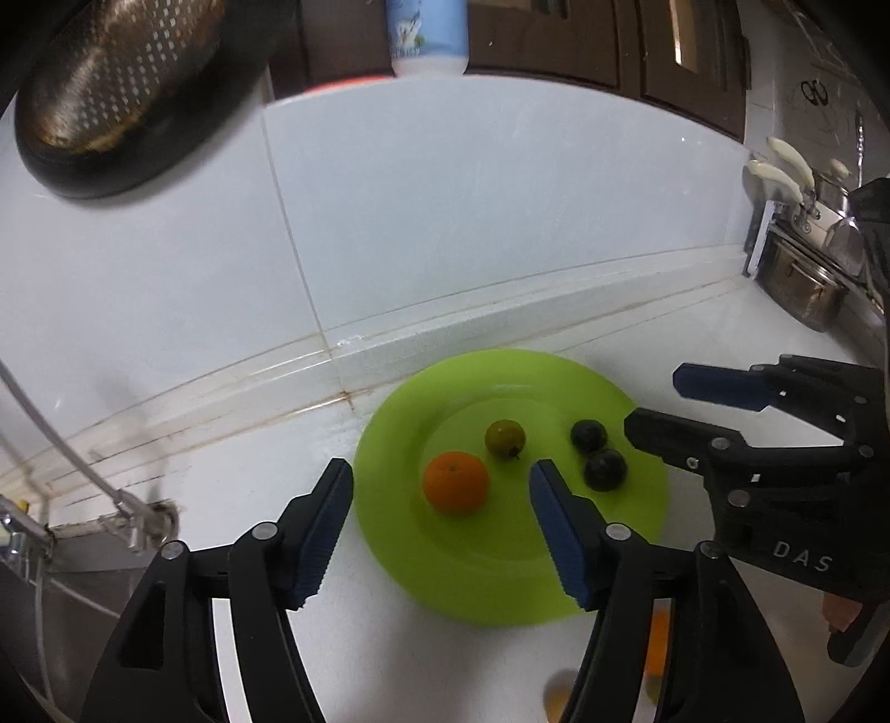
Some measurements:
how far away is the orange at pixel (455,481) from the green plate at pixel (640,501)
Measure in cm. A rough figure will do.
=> around 12 centimetres
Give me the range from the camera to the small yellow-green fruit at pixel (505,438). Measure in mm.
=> around 223 millimetres
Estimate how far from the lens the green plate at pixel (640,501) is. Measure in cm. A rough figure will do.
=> around 19 centimetres
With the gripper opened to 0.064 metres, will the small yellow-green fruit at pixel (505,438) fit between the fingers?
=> yes
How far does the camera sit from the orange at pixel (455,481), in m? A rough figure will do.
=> around 0.19 metres
